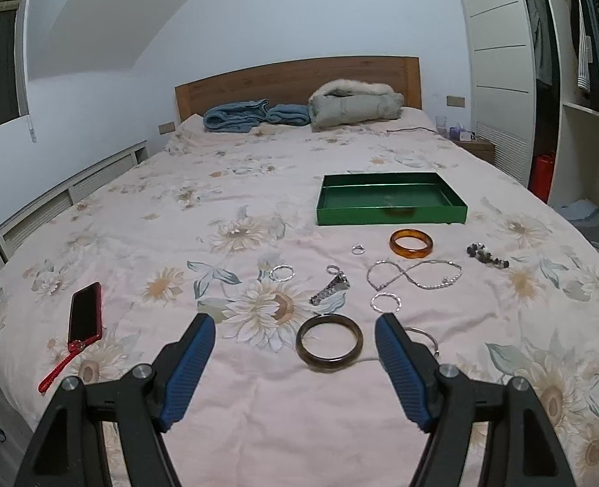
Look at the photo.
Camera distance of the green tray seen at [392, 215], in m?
0.487 m.

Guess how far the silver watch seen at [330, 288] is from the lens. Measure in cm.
36.8 cm.

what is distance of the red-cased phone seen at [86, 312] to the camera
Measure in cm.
35.9 cm.

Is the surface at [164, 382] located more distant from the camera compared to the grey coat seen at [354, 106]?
No.

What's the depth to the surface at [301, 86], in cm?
172.0 cm.

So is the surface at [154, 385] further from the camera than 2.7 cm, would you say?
Yes.

